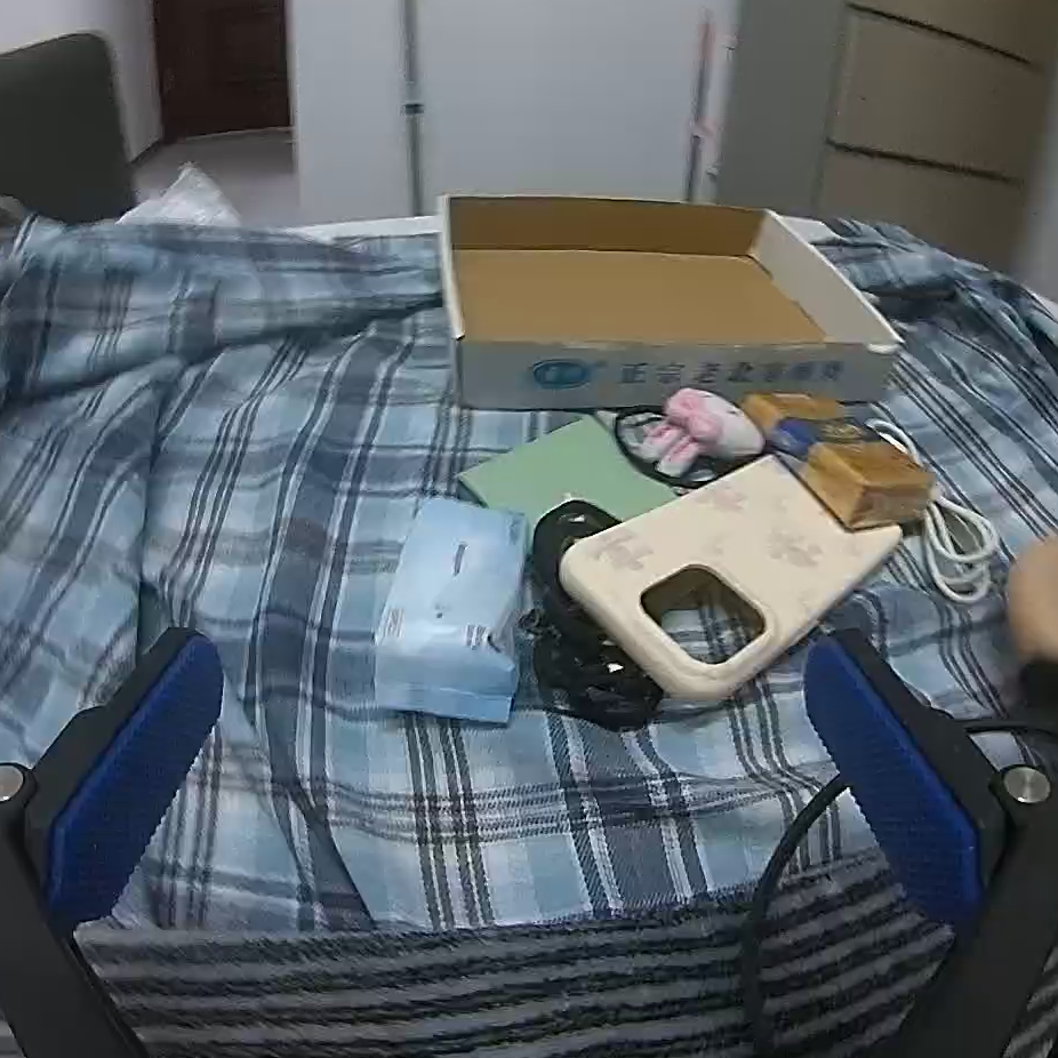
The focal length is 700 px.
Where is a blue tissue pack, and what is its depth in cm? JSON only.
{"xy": [450, 614], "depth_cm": 19.8}
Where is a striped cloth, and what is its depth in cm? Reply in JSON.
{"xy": [517, 1008], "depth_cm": 10.6}
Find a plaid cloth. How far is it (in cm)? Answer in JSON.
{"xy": [117, 482], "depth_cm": 24.6}
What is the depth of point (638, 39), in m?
1.324
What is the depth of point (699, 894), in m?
0.158
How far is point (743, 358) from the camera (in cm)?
32.8
